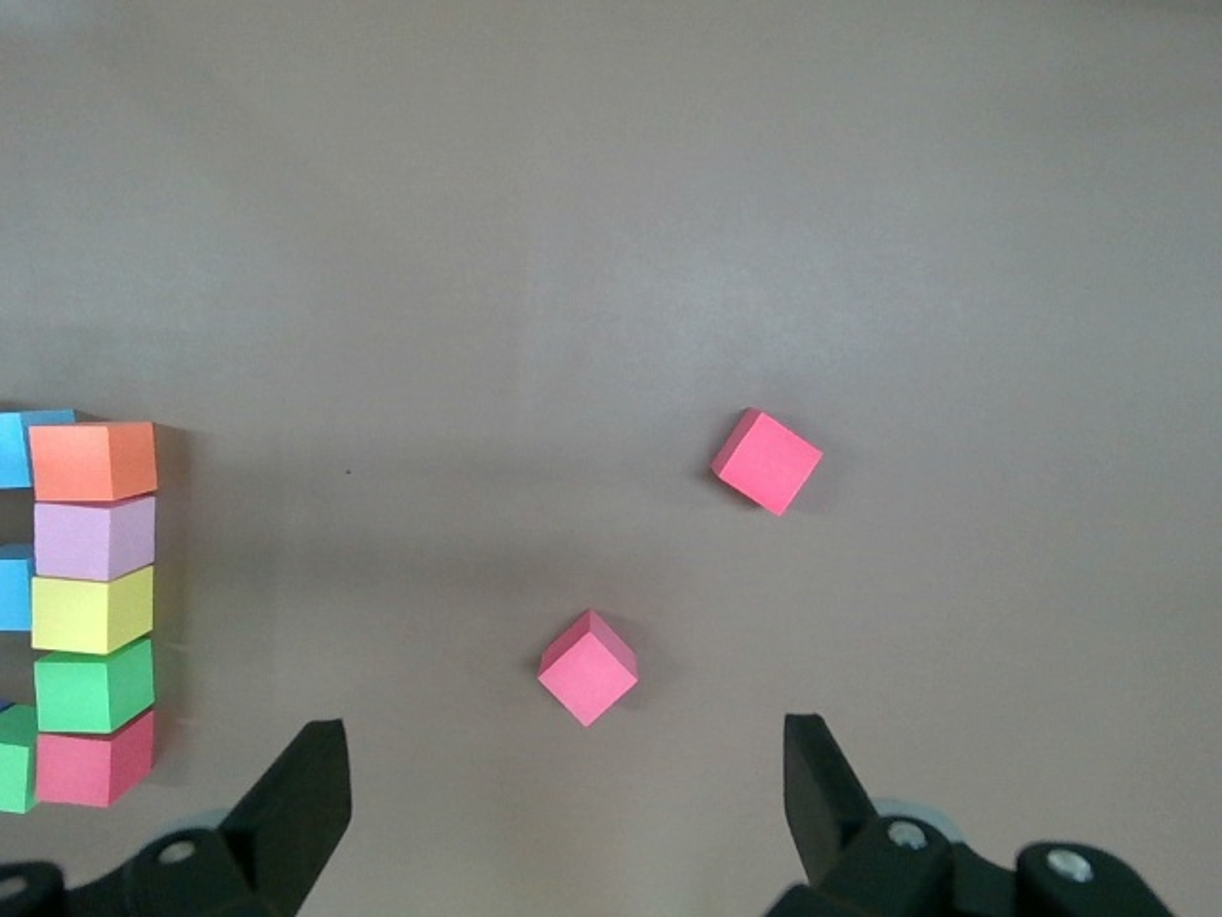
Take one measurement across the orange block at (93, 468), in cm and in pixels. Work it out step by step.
Physical size ≈ 6.2 cm
Opposite edges: (93, 423), (93, 501)
Size in the image = 501 - 423 = 78 px
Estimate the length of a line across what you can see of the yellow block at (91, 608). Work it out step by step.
Physical size ≈ 6.0 cm
Opposite edges: (89, 581), (96, 654)
Size in the image = √((96 - 89)² + (654 - 581)²) = 73 px
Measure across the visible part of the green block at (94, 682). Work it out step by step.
Physical size ≈ 6.6 cm
Opposite edges: (90, 654), (101, 732)
Size in the image = √((101 - 90)² + (732 - 654)²) = 79 px
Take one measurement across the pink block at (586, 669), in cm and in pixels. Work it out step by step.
Physical size ≈ 7.0 cm
Opposite edges: (557, 699), (618, 638)
Size in the image = √((618 - 557)² + (699 - 638)²) = 86 px
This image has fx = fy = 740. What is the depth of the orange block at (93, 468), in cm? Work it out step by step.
Depth = focal length · physical size / size in the image = 740 · 6.2 / 78 = 58.8 cm
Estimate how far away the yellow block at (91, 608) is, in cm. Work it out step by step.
Depth = focal length · physical size / size in the image = 740 · 6.0 / 73 = 60.8 cm
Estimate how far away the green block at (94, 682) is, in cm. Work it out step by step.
Depth = focal length · physical size / size in the image = 740 · 6.6 / 79 = 61.8 cm
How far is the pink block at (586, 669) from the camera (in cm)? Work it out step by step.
Depth = focal length · physical size / size in the image = 740 · 7.0 / 86 = 60.2 cm
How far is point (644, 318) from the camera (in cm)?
62.8
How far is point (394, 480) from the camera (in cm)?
64.4
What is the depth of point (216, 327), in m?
0.630
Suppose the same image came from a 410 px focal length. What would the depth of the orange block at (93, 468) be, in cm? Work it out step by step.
Depth = focal length · physical size / size in the image = 410 · 6.2 / 78 = 32.6 cm
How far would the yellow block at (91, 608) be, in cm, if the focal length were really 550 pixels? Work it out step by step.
Depth = focal length · physical size / size in the image = 550 · 6.0 / 73 = 45.2 cm
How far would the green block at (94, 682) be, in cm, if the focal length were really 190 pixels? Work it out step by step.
Depth = focal length · physical size / size in the image = 190 · 6.6 / 79 = 15.9 cm
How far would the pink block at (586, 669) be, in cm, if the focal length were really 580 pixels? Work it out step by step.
Depth = focal length · physical size / size in the image = 580 · 7.0 / 86 = 47.2 cm
